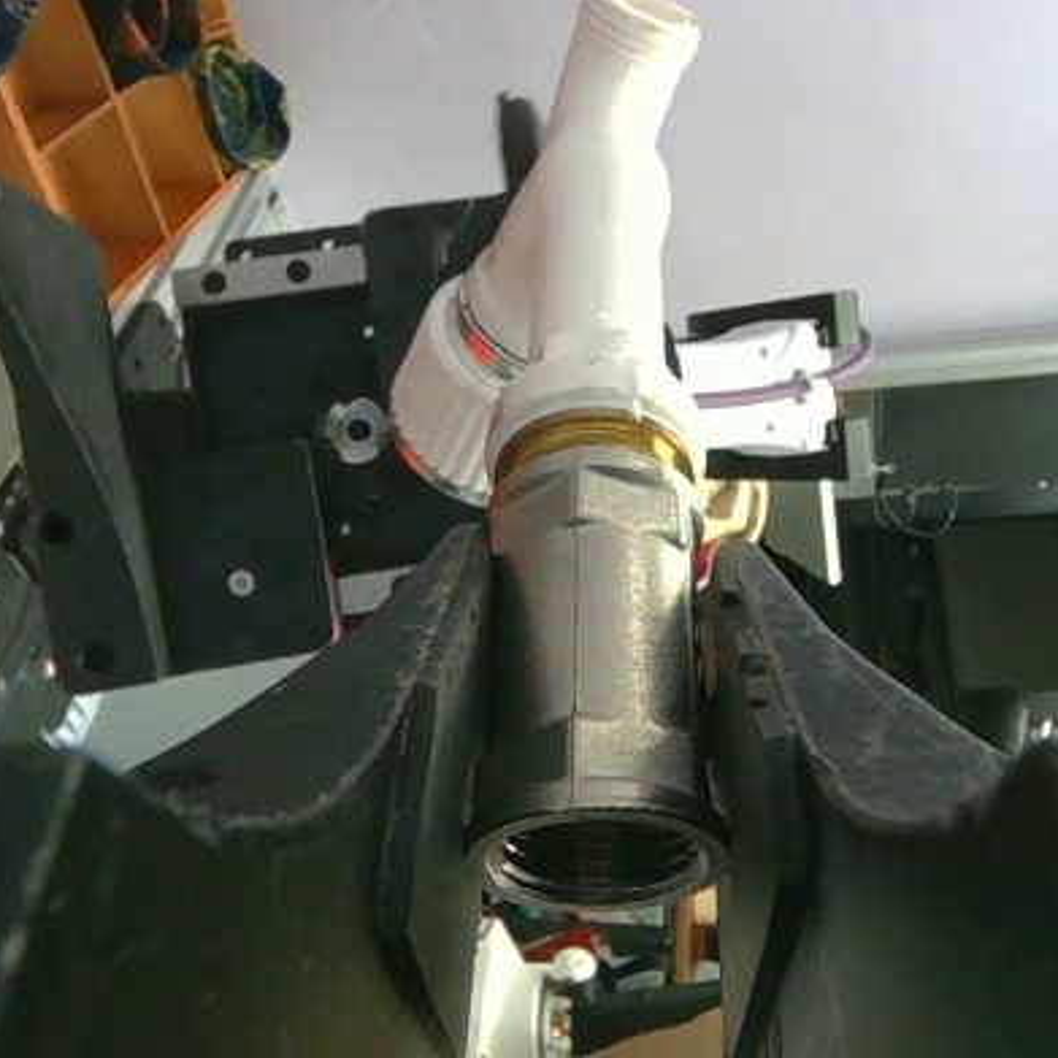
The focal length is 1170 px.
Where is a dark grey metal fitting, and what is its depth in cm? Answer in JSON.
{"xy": [591, 807], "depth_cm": 10.5}
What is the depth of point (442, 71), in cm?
83.8
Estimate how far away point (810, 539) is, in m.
1.276
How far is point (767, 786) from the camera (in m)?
0.073
